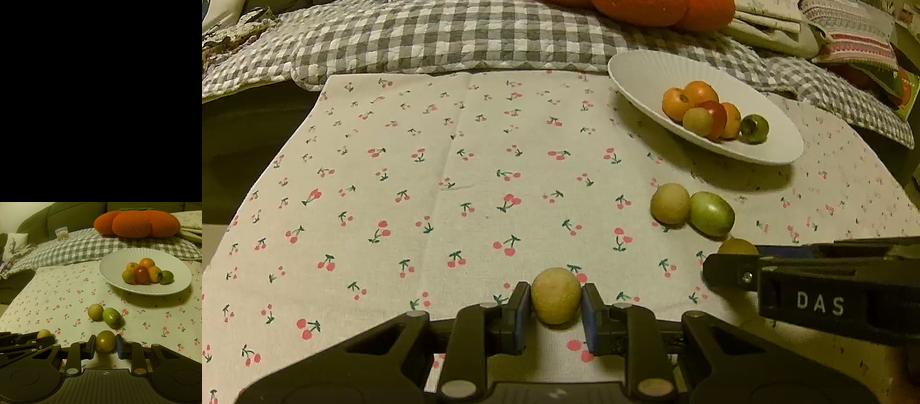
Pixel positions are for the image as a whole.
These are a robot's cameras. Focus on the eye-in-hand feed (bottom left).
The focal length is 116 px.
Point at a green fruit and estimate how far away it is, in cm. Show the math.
Pixel: (112, 317)
Edge pixels: (102, 312), (120, 322)
Size in the image = √((120 - 102)² + (322 - 312)²) = 21 px
Actual size ≈ 3.2 cm
Depth = focal length · actual size / size in the image = 116 · 3.2 / 21 = 17.7 cm
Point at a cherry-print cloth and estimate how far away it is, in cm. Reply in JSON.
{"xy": [168, 326], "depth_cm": 16.4}
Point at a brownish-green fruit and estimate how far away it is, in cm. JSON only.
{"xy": [105, 341], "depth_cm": 12.7}
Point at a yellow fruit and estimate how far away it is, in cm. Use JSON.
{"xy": [95, 311], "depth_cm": 18.6}
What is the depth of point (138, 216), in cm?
26.8
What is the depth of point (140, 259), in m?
0.289
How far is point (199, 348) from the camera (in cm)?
12.4
